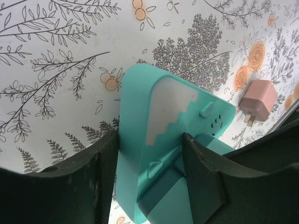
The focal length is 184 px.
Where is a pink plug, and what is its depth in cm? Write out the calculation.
Position in the image: (257, 99)
Endpoints: (247, 122), (268, 81)
Span in the image = √((268 − 247)² + (122 − 81)²) = 46 px
Actual span ≈ 6.1 cm
Distance from the camera = focal length × actual span / span in the image = 184 × 6.1 / 46 = 24.4 cm
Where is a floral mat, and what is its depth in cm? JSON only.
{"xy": [56, 56], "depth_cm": 12.2}
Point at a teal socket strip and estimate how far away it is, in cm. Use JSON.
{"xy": [163, 107], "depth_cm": 12.4}
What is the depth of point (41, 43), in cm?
11.6
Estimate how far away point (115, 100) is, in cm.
15.3
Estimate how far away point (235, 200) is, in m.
0.06
